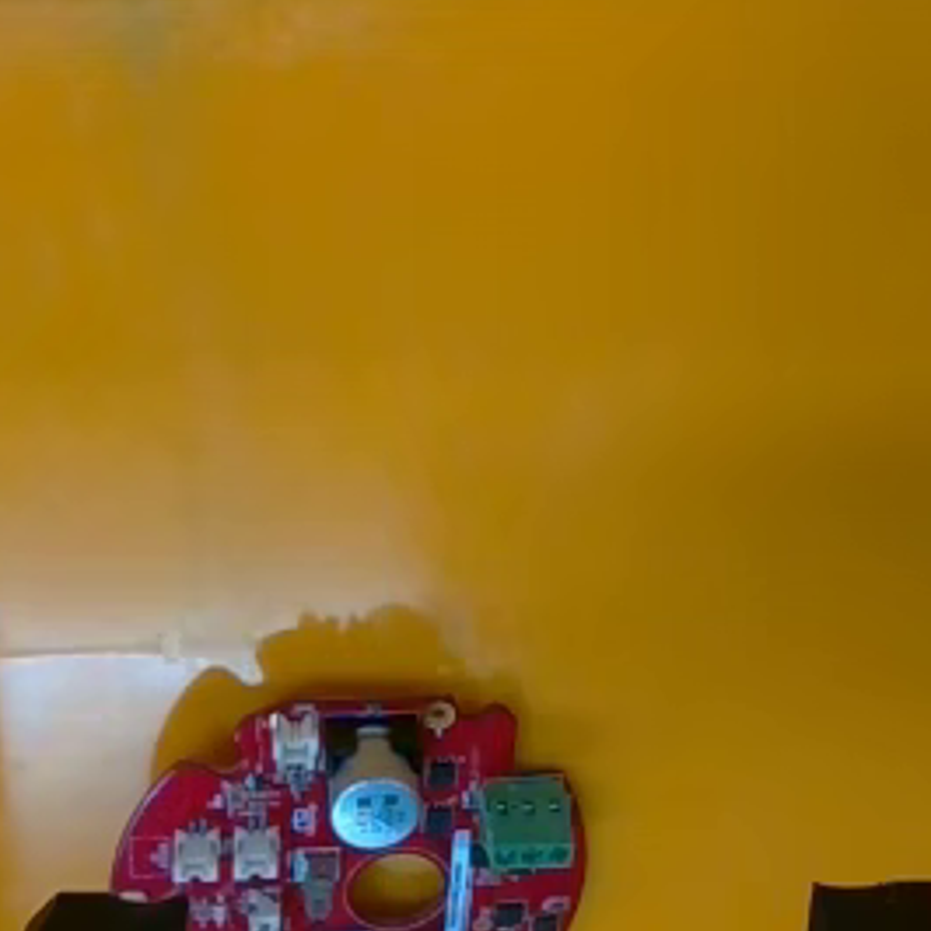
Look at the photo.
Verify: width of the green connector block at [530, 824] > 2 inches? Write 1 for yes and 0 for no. 0
